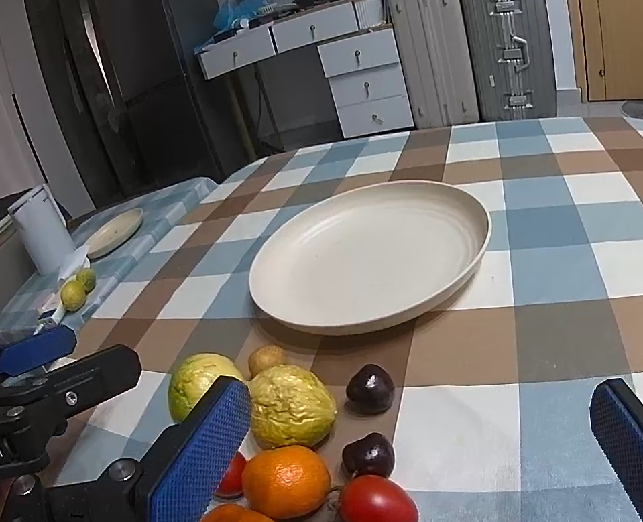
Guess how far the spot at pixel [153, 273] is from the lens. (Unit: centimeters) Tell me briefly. The distance between the lens and the spot at pixel [153, 273] is 50.7 centimeters.
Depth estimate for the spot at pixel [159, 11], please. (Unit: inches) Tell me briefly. The distance from the camera to the spot at pixel [159, 11] is 76.5 inches.
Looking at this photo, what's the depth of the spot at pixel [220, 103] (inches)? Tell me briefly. From the viewpoint of this photo, the spot at pixel [220, 103] is 95.0 inches away.
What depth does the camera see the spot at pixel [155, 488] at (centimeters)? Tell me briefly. The spot at pixel [155, 488] appears at a camera distance of 7.0 centimeters.
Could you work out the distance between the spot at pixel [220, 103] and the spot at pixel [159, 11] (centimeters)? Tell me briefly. Straight-line distance, the spot at pixel [220, 103] to the spot at pixel [159, 11]: 73.4 centimeters.
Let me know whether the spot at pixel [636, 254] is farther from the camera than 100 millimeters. yes
